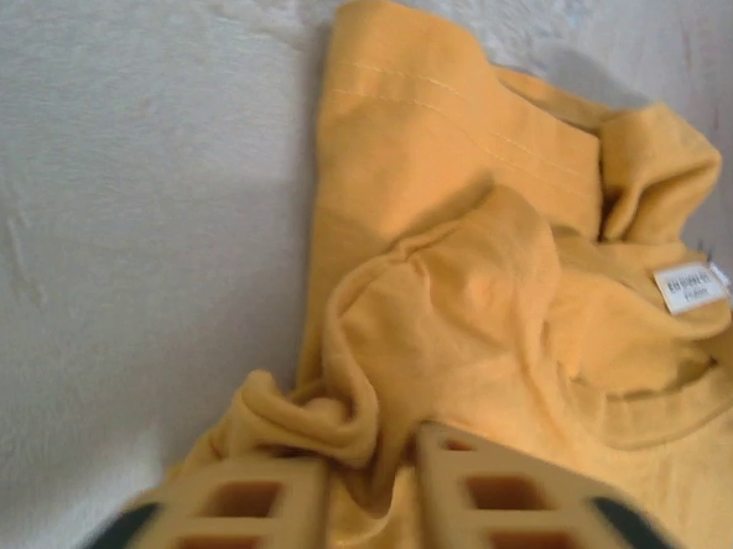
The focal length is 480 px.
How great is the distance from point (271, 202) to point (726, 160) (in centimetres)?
35.8

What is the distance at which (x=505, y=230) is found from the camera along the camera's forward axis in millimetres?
127

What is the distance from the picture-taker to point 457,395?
96 millimetres

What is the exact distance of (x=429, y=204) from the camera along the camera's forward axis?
126mm

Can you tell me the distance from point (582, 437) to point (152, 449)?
12.9 cm

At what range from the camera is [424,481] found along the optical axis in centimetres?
7.1

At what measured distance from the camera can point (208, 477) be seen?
7.2 centimetres

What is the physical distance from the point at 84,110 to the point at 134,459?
2.75 inches

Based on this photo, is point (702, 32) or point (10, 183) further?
point (702, 32)

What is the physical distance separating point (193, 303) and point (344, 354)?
37mm

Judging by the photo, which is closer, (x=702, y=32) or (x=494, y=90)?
(x=494, y=90)

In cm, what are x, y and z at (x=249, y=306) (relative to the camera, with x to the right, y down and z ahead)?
(-2.7, 0.7, 11.3)

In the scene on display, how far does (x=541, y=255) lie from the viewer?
13.0 cm

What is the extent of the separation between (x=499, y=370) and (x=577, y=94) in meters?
0.149

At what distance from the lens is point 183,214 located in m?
0.103

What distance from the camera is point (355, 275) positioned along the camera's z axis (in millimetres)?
108

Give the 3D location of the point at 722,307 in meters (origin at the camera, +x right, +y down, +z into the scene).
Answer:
(0.150, 0.014, 0.202)

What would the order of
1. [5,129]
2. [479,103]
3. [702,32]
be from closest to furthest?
[5,129] < [479,103] < [702,32]

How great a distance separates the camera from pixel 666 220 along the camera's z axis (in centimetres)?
19.5

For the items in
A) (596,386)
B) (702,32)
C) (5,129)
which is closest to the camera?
(5,129)

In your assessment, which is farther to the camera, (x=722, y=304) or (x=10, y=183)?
(x=722, y=304)

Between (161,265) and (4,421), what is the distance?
38 millimetres

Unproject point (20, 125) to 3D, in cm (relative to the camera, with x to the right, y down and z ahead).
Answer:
(-6.2, -2.7, 8.5)
